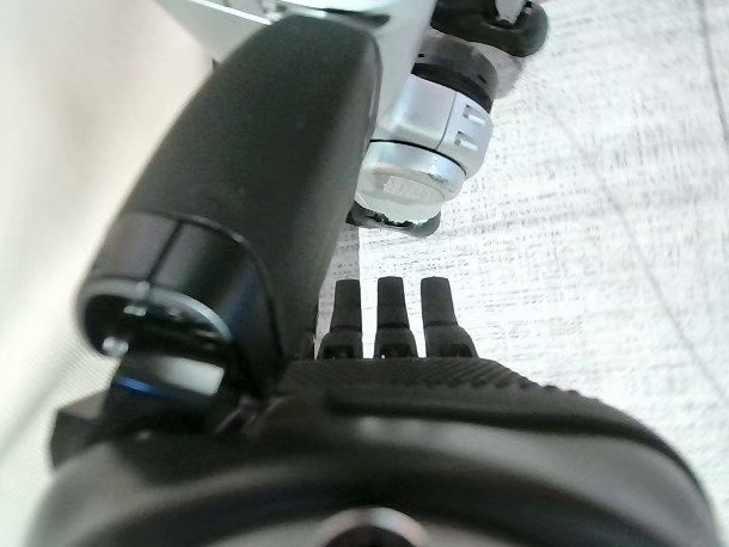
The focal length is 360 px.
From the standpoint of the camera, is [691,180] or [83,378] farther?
[691,180]

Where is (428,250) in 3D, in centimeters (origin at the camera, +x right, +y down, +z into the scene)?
(10.3, -3.8, 59.5)

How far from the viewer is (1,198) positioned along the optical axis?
0.766 feet

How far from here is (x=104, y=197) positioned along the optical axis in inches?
10.65

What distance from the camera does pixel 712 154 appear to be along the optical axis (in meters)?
0.533

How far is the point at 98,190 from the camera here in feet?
0.879

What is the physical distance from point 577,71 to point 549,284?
1.040 feet

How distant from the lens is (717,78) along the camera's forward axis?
1.738ft

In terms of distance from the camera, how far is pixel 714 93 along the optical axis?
1.742 ft

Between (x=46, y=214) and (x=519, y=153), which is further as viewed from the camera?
(x=519, y=153)

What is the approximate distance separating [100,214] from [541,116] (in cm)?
58.7

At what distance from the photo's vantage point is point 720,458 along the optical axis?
0.545 meters

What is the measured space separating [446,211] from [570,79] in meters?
0.257

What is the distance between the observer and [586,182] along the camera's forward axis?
0.559 m

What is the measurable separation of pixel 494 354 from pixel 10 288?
23.07 inches

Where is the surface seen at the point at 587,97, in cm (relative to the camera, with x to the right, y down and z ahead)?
(32.4, -25.8, 55.6)

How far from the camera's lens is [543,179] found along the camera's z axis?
568 mm

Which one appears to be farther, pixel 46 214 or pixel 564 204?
pixel 564 204

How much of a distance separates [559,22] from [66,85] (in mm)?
641

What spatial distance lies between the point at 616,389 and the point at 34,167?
730 mm

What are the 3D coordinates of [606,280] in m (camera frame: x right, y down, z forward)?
(0.350, 0.009, 0.560)
